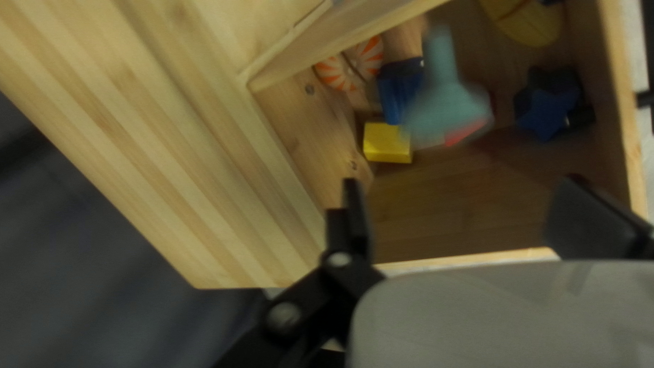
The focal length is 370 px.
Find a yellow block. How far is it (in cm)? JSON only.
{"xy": [387, 143], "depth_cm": 31.5}
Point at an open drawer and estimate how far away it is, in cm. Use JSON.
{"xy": [622, 109], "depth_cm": 14.7}
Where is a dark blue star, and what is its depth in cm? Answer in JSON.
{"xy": [548, 109], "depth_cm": 25.3}
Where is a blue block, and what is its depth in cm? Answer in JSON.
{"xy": [396, 89], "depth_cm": 28.0}
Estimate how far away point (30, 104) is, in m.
0.243
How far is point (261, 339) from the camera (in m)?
0.085
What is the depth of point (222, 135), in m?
0.216
